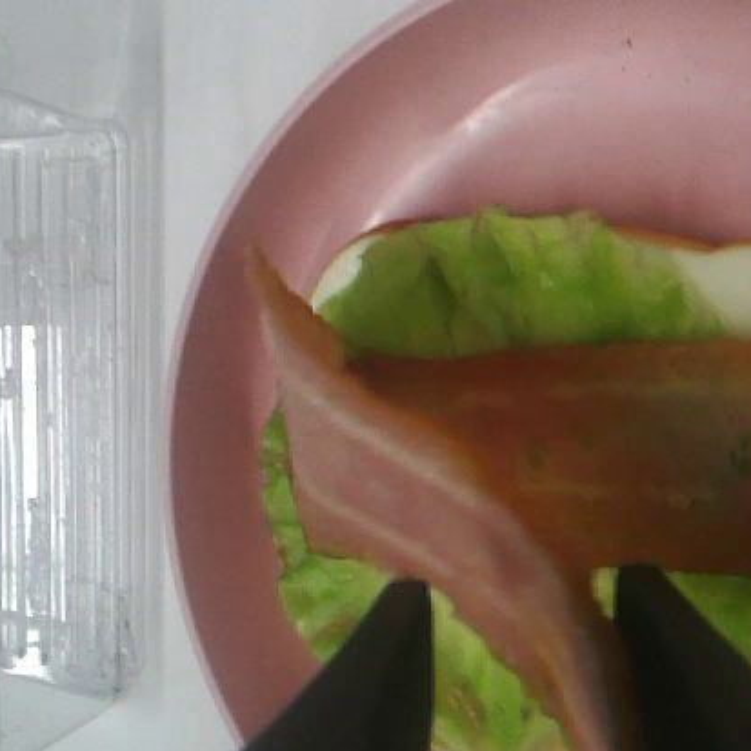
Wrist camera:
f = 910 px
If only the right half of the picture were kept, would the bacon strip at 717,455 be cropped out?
no
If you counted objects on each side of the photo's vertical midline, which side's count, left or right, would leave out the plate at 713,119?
left
